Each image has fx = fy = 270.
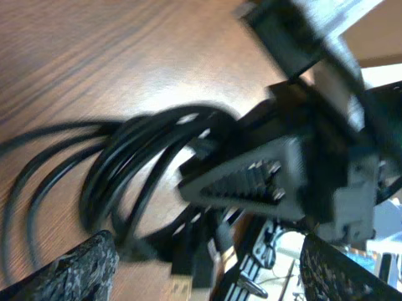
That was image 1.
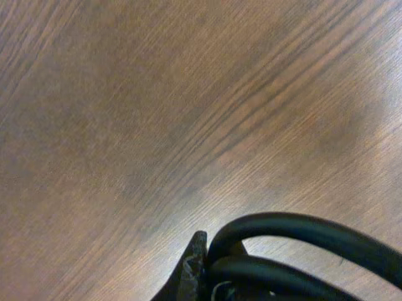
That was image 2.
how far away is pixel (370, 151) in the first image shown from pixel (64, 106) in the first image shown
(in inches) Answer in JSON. {"value_in": 9.3}
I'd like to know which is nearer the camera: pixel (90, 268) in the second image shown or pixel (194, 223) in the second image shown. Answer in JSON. {"value": "pixel (194, 223) in the second image shown"}
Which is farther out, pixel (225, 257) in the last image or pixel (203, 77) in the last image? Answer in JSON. {"value": "pixel (203, 77) in the last image"}
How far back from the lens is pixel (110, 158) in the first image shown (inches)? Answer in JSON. {"value_in": 5.9}
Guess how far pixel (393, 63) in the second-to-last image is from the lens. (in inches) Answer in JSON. {"value_in": 26.6}
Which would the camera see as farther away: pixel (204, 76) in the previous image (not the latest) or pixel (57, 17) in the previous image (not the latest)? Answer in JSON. {"value": "pixel (204, 76) in the previous image (not the latest)"}
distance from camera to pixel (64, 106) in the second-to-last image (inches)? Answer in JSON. {"value_in": 9.6}
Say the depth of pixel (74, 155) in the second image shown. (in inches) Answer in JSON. {"value_in": 10.1}
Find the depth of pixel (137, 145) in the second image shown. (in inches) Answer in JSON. {"value_in": 9.5}
